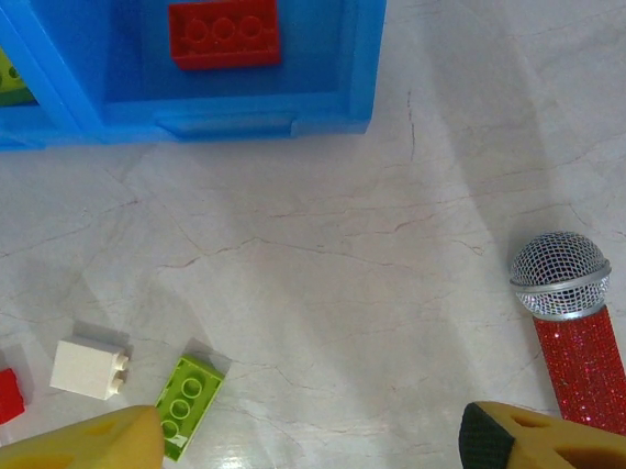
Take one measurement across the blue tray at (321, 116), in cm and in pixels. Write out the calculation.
Physical size ≈ 16.8 cm
Edges: (21, 76), (377, 76)
Size in pixels = 377 - 21 = 356 px
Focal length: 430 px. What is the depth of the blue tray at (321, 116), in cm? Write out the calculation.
Depth = focal length * physical size / size in pixels = 430 * 16.8 / 356 = 20.3 cm
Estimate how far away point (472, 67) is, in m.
0.273
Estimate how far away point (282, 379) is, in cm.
28.7
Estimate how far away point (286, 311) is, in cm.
28.4
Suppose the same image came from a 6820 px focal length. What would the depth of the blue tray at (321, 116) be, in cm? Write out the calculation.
Depth = focal length * physical size / size in pixels = 6820 * 16.8 / 356 = 321.8 cm
